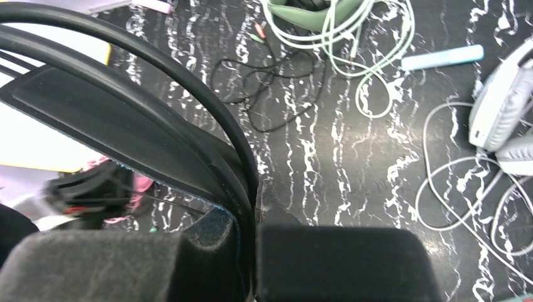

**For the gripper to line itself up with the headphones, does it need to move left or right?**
Right.

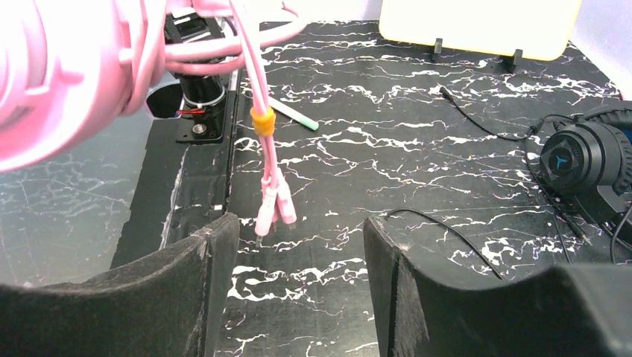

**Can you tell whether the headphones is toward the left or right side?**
Right.

